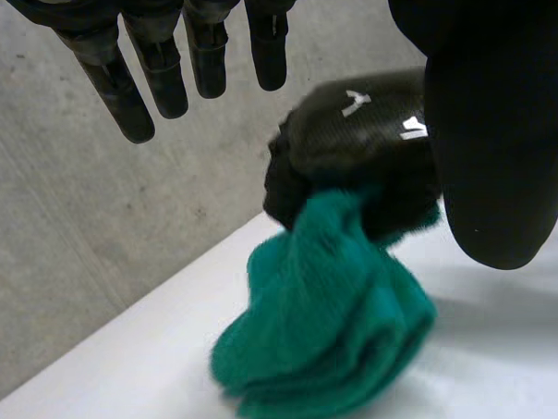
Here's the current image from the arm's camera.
the point at (x=160, y=246) camera range:
0.67 m
range offset the point at (x=200, y=249) behind the point at (x=462, y=350):
0.46 m
the point at (x=144, y=194) distance from viewpoint:
0.66 m
closest between the point at (x=438, y=314) and the point at (x=427, y=265):
The point at (x=438, y=314)
3D distance between the point at (x=462, y=350) and the point at (x=144, y=194):
0.56 m
the point at (x=76, y=294) depth:
0.58 m
